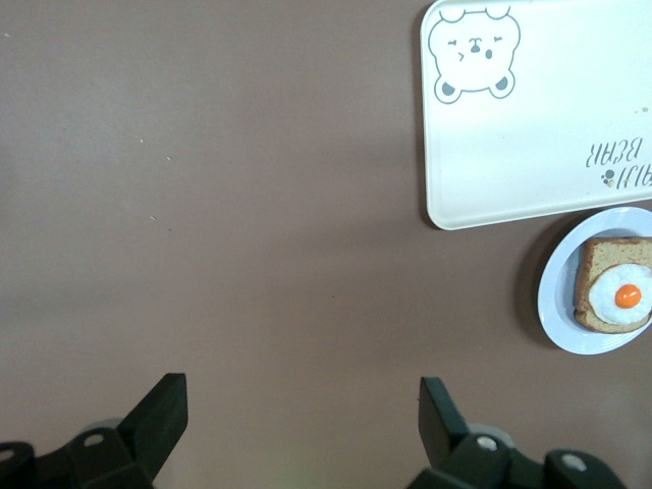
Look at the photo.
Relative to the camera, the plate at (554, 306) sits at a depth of 0.55 m.
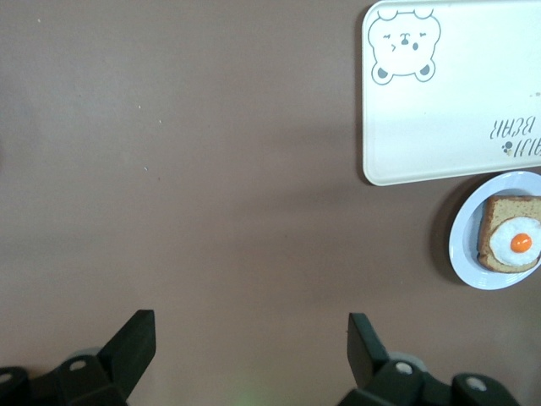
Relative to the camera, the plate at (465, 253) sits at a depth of 0.58 m.
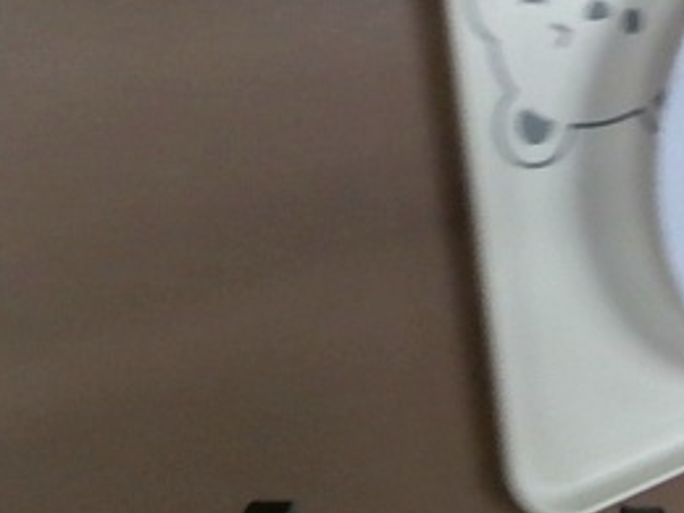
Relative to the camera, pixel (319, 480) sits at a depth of 0.40 m.
